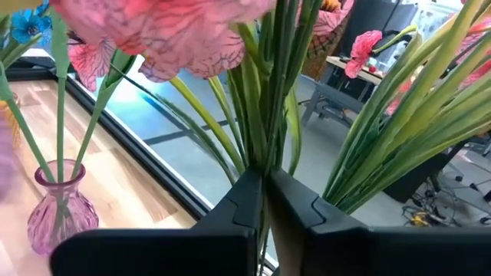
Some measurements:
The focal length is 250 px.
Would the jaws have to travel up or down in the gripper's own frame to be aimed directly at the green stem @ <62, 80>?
Up.
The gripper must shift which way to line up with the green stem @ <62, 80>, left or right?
Left.
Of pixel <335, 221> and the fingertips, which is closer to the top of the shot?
The fingertips.
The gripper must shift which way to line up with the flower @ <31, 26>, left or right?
Left.
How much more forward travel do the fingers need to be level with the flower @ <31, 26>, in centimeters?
20.1 cm.
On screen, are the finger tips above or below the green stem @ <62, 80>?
Below.
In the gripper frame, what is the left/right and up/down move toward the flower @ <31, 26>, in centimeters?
Left: 24.5 cm; up: 7.2 cm.
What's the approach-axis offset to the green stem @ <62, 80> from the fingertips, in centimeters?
12.2 cm.
